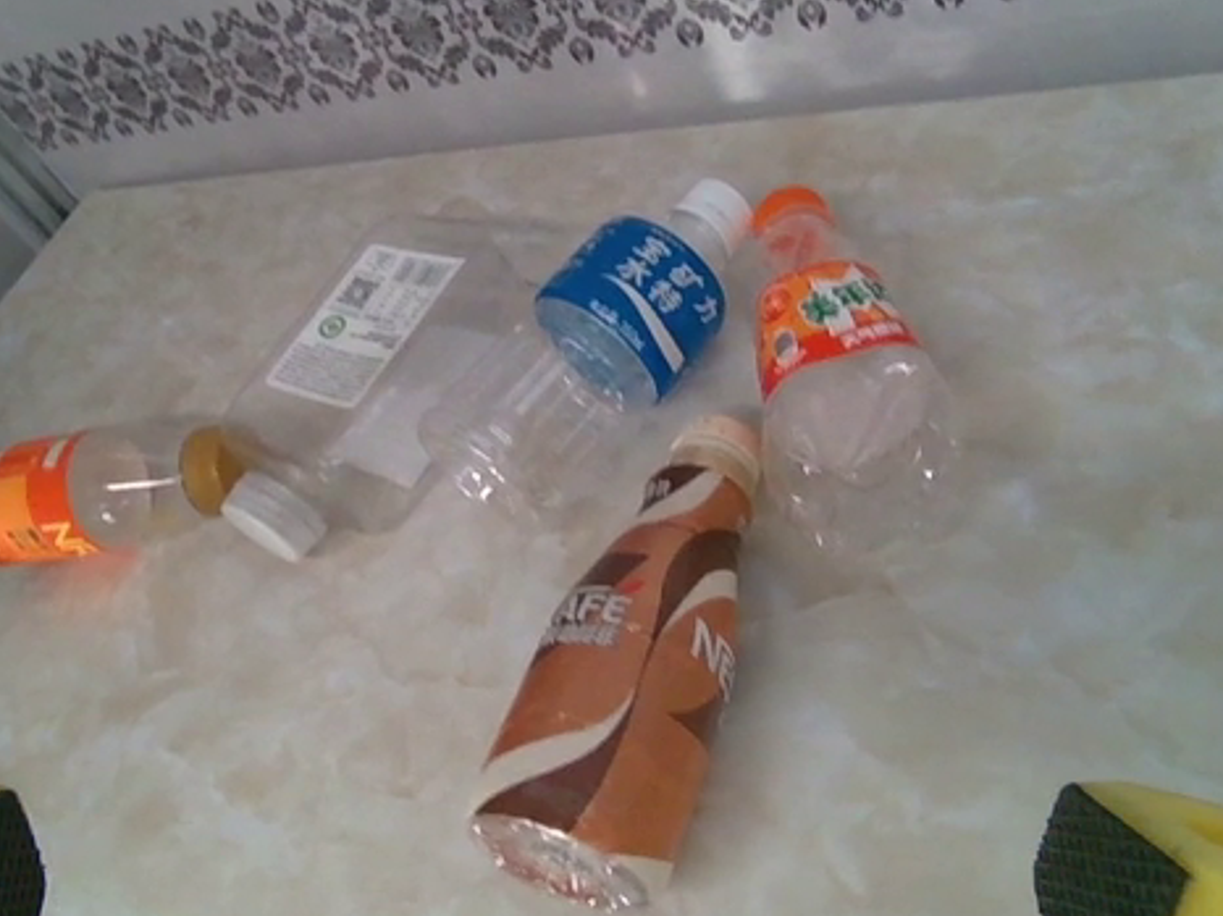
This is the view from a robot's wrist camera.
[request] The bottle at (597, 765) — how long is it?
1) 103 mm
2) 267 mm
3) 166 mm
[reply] 3)
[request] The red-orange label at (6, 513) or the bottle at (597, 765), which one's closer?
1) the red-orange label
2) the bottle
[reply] 2)
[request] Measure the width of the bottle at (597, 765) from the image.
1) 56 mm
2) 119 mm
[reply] 1)
